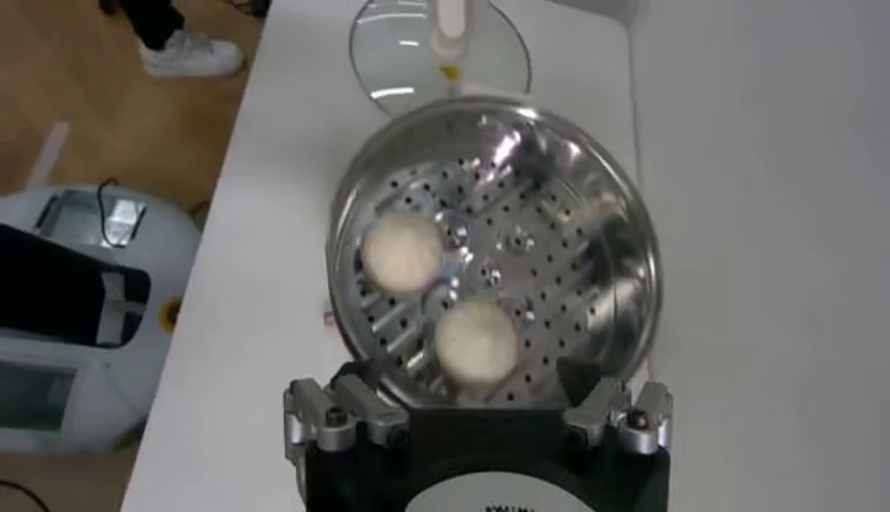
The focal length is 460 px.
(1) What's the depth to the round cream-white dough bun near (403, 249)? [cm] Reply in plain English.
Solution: The camera is separated from the round cream-white dough bun near (403, 249) by 39.7cm.
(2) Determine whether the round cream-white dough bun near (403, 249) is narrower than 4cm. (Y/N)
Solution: N.
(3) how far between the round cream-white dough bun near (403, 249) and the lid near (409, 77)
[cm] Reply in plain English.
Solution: The lid near (409, 77) lies at a distance from the round cream-white dough bun near (403, 249) of about 39.4cm.
